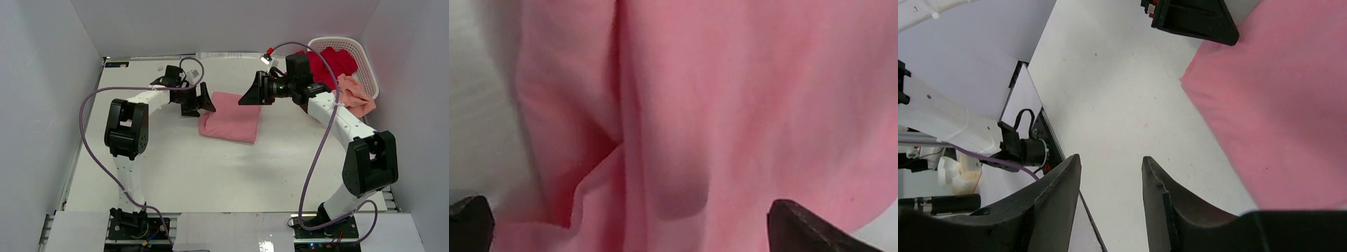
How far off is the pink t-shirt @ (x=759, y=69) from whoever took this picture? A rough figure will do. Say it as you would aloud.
seventeen centimetres
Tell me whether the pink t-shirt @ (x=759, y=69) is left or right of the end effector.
right
